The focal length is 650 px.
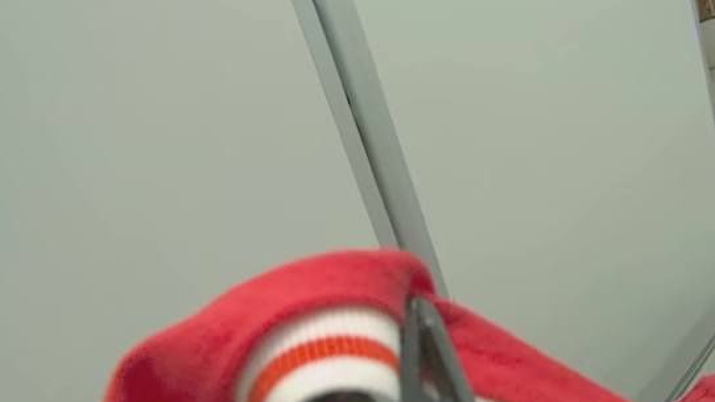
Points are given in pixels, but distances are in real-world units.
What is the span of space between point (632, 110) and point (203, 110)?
80.3 cm

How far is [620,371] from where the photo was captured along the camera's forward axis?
3.341 feet

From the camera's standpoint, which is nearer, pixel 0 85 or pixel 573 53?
pixel 0 85

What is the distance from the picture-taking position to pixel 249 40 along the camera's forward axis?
0.664 meters

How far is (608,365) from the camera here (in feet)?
3.284

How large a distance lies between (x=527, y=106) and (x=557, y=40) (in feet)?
0.446

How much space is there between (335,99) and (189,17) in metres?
0.179

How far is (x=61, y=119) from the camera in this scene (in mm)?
528

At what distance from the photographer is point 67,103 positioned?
53.3cm

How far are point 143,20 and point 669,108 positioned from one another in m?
0.992

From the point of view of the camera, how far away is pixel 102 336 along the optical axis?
52.0 cm

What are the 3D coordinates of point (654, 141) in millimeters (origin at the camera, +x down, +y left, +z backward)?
(-107, -536, -1169)

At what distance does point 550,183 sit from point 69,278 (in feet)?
2.260

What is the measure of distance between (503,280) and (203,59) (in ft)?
1.564

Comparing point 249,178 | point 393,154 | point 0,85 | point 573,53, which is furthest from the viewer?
point 573,53

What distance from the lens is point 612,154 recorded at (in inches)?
42.42

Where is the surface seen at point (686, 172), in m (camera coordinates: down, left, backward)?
(-0.057, -0.635, -1.239)

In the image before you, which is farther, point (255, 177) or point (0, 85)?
point (255, 177)

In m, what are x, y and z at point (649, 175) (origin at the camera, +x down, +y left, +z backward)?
(-0.045, -0.520, -1.145)

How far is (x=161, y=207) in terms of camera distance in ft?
1.891

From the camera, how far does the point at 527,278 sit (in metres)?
0.898

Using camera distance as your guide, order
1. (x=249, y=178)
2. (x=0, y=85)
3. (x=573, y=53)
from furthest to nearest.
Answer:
1. (x=573, y=53)
2. (x=249, y=178)
3. (x=0, y=85)

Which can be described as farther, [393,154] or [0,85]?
[393,154]
